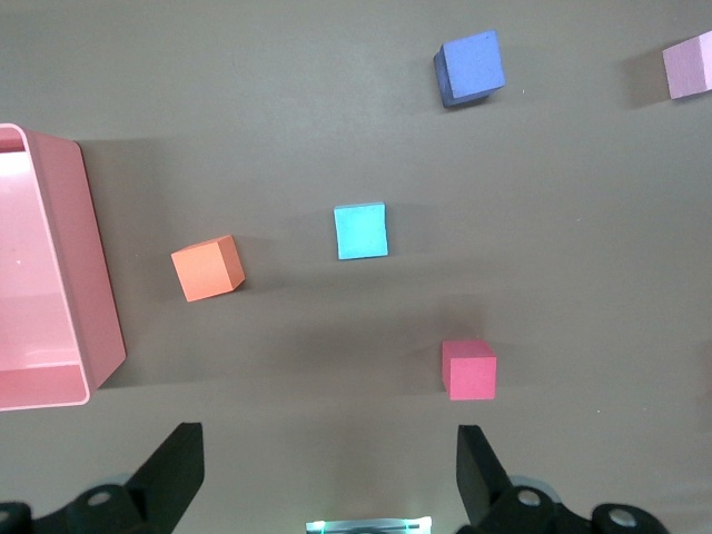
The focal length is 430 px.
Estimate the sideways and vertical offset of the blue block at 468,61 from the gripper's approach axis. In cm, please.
To line the gripper up with the blue block at 468,61 in its own frame, it should move 12.8 cm to the right and 26.3 cm up.
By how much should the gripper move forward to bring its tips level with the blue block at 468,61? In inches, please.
Something like 12.8 in.
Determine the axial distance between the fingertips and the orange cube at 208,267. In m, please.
Approx. 0.355 m.
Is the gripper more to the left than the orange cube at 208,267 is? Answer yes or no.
No.
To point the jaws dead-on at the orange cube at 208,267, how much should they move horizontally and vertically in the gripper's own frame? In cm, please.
The gripper should go 17.1 cm to the left and 3.6 cm up.
